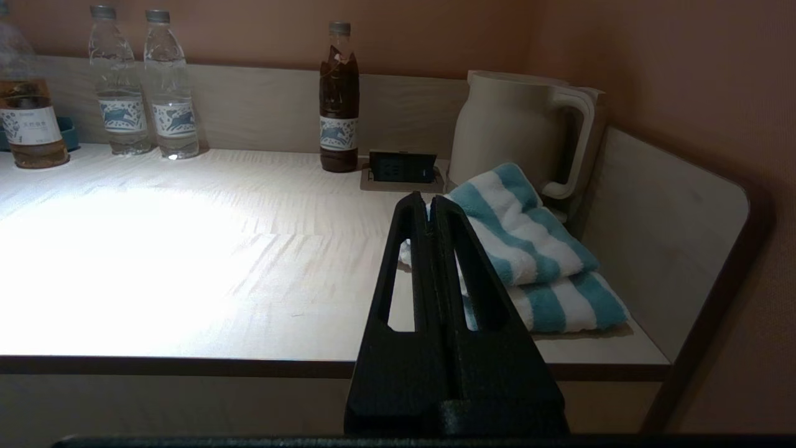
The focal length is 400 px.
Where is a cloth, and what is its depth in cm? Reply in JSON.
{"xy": [528, 249], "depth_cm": 37.3}
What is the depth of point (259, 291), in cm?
38.4
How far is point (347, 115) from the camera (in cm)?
64.4
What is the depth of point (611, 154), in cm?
41.8
